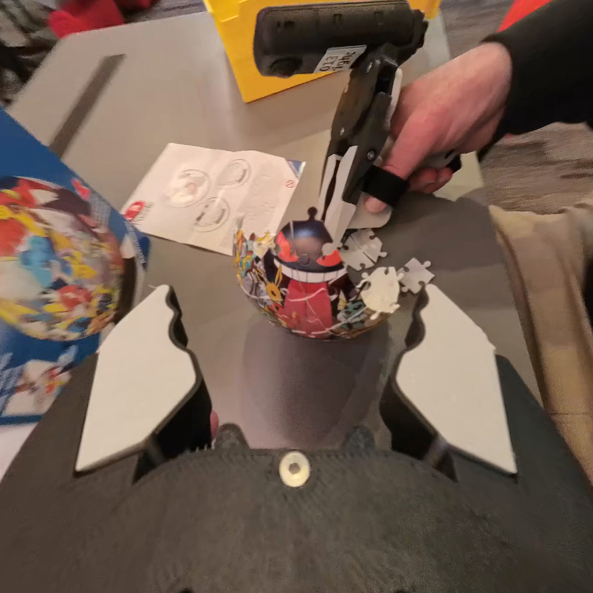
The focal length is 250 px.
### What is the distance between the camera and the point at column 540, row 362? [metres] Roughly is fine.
0.21

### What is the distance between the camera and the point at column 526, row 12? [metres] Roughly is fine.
0.88

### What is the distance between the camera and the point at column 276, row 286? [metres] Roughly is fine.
0.14

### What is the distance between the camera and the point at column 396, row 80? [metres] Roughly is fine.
0.18

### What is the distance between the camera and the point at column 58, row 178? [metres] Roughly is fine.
0.19

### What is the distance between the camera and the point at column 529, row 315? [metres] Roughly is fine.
0.22

